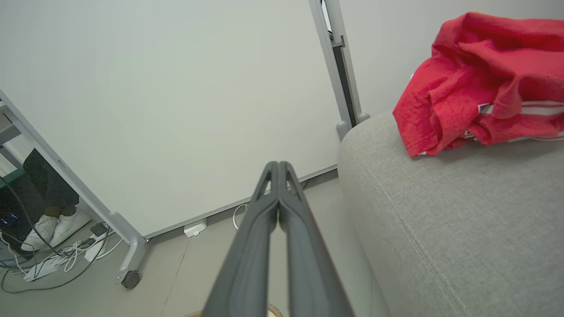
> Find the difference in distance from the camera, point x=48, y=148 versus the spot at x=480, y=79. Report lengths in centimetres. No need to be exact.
47 centimetres
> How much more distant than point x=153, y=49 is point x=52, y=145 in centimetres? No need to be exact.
10 centimetres
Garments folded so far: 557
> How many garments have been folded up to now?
557 garments
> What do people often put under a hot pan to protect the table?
A trivet
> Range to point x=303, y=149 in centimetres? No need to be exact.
79 centimetres
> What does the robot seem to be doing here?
It may be about to handle the crumpled fabric on the couch, though the gripper isn't touching it yet.
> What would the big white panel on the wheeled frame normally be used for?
It looks like a whiteboard, which is normally used for writing and drawing with markers.
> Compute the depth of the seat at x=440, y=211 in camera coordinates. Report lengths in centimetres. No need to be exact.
23 centimetres
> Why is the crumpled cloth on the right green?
It isn't green; it's red.
